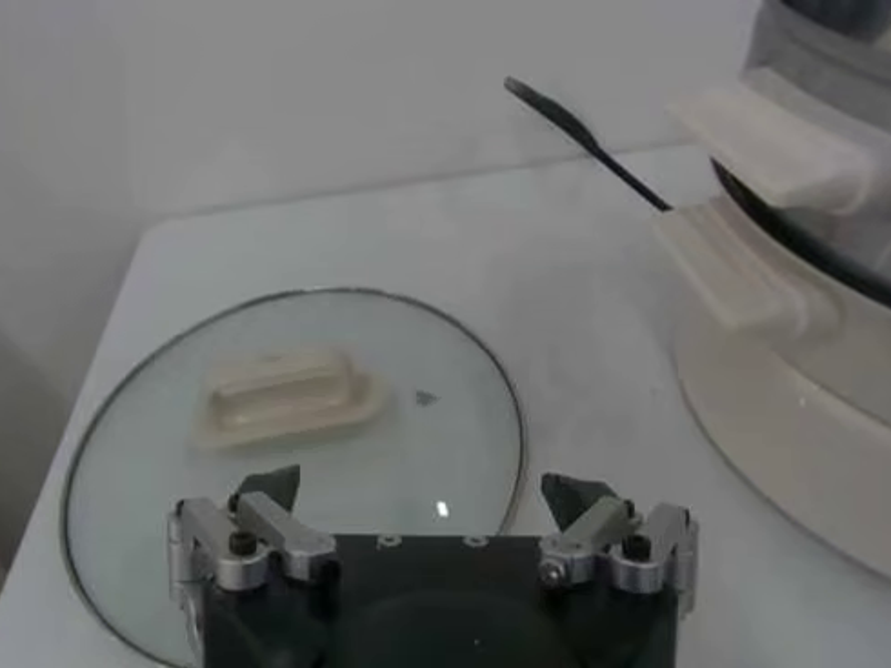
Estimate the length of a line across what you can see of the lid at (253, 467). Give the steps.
Actual size ≈ 27.8 cm
Opposite edges: (65, 548), (496, 364)
Size in pixels = √((496 - 65)² + (548 - 364)²) = 469 px
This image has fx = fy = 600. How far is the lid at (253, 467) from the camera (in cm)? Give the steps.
Depth = focal length × actual size / size in pixels = 600 × 27.8 / 469 = 35.6 cm
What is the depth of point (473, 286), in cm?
46.2
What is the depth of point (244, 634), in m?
0.130
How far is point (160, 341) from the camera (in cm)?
45.3
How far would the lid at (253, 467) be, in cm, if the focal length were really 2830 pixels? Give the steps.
Depth = focal length × actual size / size in pixels = 2830 × 27.8 / 469 = 167.7 cm
